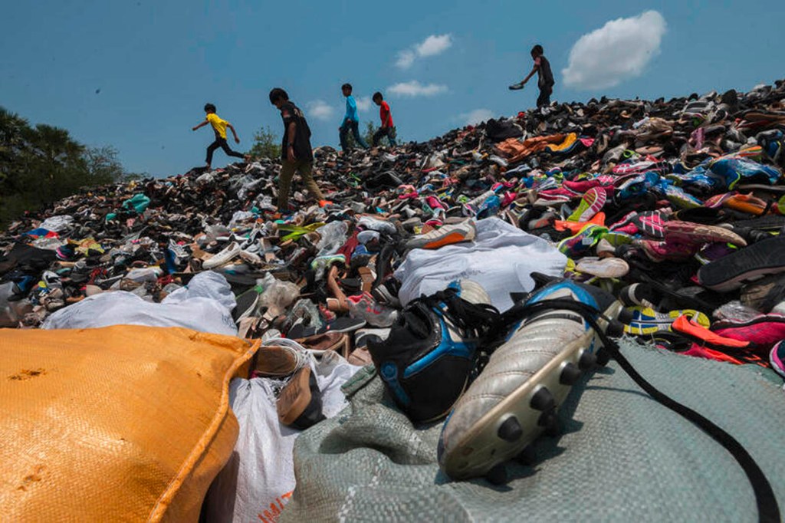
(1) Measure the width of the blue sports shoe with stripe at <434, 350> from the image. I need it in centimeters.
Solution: 9.9 cm
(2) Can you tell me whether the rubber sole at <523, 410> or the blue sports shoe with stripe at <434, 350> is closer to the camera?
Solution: The rubber sole
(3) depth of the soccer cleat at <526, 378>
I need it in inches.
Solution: 15.8 in
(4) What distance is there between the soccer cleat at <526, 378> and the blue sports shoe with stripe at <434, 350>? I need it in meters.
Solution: 0.111 m
